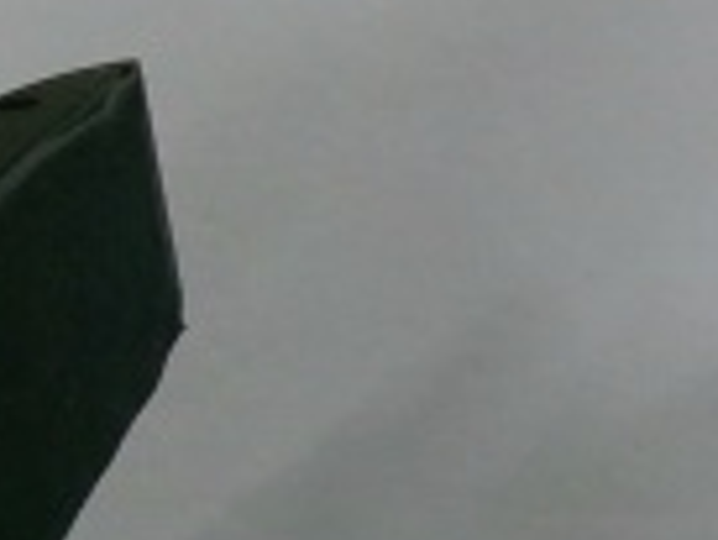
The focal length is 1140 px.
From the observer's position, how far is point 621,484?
123 mm

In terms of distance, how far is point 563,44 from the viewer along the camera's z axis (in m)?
0.151

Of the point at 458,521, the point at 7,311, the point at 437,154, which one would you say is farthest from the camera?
the point at 437,154

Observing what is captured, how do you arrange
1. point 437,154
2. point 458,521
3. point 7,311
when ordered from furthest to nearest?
point 437,154
point 458,521
point 7,311

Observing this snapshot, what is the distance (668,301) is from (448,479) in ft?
0.109

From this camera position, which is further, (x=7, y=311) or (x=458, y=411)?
(x=458, y=411)

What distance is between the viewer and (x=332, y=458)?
131mm

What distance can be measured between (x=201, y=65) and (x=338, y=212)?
0.102ft

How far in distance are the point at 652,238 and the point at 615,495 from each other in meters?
0.032

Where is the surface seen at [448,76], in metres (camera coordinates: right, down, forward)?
(0.012, -0.026, 0.152)

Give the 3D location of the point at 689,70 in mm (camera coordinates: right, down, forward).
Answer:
(44, -27, 146)

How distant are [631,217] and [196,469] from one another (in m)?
0.059

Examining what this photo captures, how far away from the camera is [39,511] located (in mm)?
83

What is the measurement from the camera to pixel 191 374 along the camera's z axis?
0.455ft

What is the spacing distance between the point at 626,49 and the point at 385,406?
0.190 feet

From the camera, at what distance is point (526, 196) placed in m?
0.142

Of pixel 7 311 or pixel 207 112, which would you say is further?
pixel 207 112

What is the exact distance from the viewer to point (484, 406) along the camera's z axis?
130 millimetres

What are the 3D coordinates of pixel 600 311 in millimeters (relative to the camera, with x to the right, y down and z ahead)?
(29, 5, 133)

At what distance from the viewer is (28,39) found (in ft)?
0.547

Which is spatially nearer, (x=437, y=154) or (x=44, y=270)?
(x=44, y=270)

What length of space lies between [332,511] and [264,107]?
5.6 cm

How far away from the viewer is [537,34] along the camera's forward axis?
0.501 feet
